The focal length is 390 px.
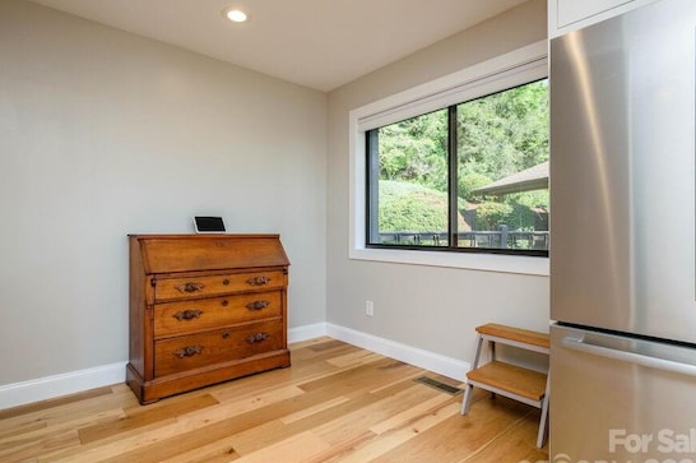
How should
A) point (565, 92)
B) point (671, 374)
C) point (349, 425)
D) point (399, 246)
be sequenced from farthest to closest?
point (399, 246), point (349, 425), point (565, 92), point (671, 374)

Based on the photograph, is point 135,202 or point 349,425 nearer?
point 349,425

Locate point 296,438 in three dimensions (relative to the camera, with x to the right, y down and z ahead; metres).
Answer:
(-0.26, 1.03, 1.92)

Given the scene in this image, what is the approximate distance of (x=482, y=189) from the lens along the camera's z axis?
2.71 m

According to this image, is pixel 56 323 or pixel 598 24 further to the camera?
pixel 56 323

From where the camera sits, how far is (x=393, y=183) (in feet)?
11.1

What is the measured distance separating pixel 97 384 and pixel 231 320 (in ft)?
3.07

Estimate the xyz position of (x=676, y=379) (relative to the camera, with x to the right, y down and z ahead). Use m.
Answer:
(1.02, 0.46, 1.24)

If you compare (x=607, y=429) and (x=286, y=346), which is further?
(x=286, y=346)

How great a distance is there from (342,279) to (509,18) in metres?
2.38

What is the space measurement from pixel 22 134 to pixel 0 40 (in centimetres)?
54

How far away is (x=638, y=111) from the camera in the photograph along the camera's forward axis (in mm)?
1311

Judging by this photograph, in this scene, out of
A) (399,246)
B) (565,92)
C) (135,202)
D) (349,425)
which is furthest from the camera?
(399,246)

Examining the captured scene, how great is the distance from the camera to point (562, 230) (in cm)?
148

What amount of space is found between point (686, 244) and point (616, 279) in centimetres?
22

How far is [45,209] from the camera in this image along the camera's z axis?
229cm

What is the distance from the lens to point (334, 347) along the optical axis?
3394 millimetres

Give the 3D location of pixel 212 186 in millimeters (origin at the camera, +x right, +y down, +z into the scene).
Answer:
(-1079, -353, 3018)

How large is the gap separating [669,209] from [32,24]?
329 cm

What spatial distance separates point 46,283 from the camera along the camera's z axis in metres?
2.30

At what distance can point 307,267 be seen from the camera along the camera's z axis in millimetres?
3670

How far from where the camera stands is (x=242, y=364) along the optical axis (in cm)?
264

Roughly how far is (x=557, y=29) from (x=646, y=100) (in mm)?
494
